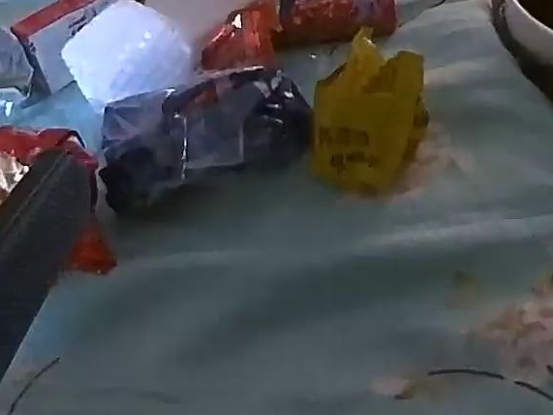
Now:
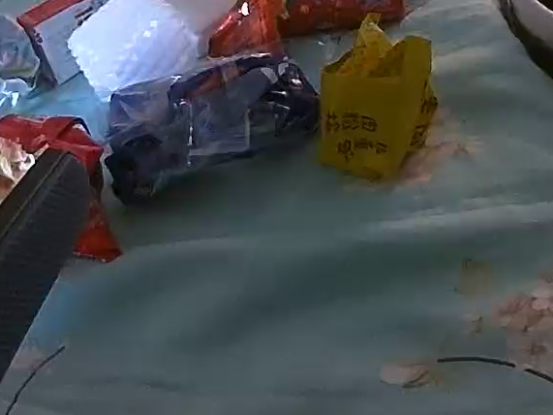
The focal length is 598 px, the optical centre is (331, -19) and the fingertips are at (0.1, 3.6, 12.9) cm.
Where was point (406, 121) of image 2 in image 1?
[399, 136]
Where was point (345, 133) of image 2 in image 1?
[338, 147]
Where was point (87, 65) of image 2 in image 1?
[81, 75]
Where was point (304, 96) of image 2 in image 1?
[297, 110]
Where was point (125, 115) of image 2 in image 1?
[119, 128]
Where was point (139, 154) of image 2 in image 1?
[134, 166]
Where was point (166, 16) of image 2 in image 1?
[159, 28]
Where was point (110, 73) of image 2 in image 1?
[104, 84]
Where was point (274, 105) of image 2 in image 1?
[267, 118]
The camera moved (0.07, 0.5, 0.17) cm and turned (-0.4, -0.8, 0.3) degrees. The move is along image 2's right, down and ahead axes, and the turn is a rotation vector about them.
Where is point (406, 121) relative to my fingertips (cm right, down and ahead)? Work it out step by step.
Same point in image 1: (399, 136)
Lens distortion: too large to triangulate
Estimated depth ~ 24.4 cm
Right of the camera ~ 3.2 cm
Down from the camera ~ 5.9 cm
From the fingertips = (right, down, depth) - fingertips = (3.2, 5.9, 24.4) - (0.1, 3.6, 12.9) = (3.1, 2.3, 11.5) cm
Between the fingers? no
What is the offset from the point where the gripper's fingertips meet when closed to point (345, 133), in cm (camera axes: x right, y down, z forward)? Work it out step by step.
Same point in image 1: (338, 147)
Lens distortion: small
Corrected for the turn = (338, 147) rotated by (0.4, 0.8, -0.3) degrees = (347, 142)
Shift in y = 142 - 133 = 9 px, too small to triangulate
Estimated depth ~ 25.5 cm
Right of the camera = (x - centre x) * depth / focal length = (345 - 331) * 25.5 / 598 = 0.6 cm
Down from the camera = (y - centre y) * depth / focal length = (133 - (-19)) * 25.5 / 598 = 6.5 cm
From the fingertips = (right, down, depth) - fingertips = (0.6, 6.5, 25.5) - (0.1, 3.6, 12.9) = (0.5, 2.9, 12.6) cm
Between the fingers? no
